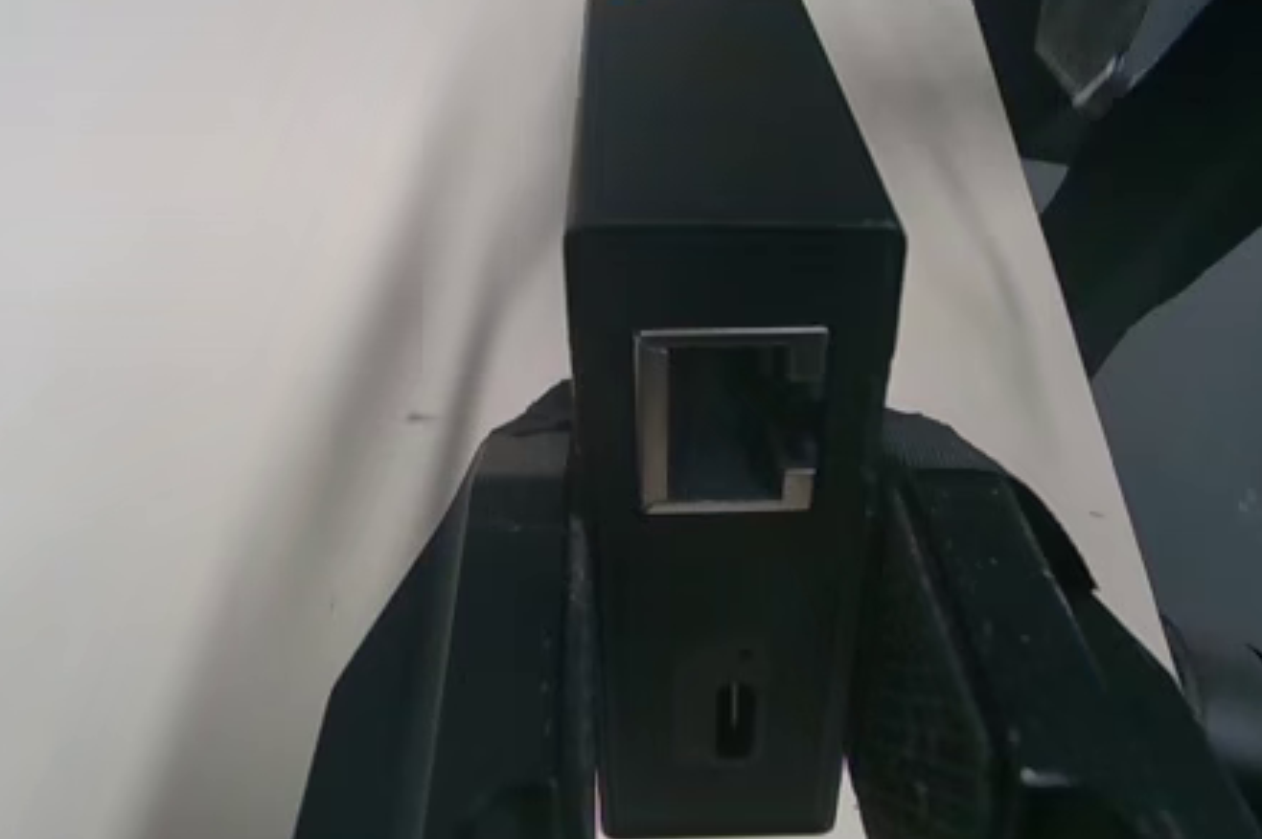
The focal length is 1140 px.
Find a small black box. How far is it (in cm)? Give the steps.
Location: (731, 254)
Endpoints: (576, 413), (881, 413)
Size in the image = 881 - 576 = 305 px
Real size ≈ 1.9 cm
Depth = focal length · real size / size in the image = 1140 · 1.9 / 305 = 7.1 cm
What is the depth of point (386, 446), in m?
0.22
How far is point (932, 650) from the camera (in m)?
0.07
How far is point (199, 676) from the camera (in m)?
0.18
